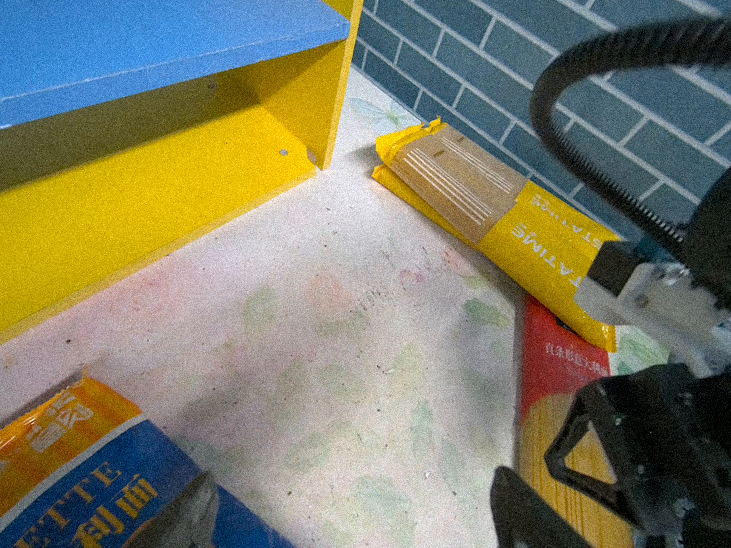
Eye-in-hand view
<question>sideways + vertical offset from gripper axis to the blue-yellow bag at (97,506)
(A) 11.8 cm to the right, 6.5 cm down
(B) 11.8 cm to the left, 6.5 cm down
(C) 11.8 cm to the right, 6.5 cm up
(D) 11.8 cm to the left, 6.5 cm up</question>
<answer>B</answer>
